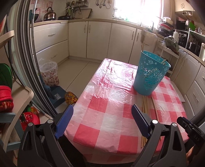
Operator: Relative to the camera, is the slipper seen at (70, 97) nearer than pixel (53, 50)? True or false?
Robot: true
Operator: Say the depth of the teal cut-out basket seen at (151, 75). Measure in inches. A rough figure will do.
Robot: 9 in
Operator: Is the lined bin seen at (49, 74) out past 52 in from the camera? True or false?
Robot: false
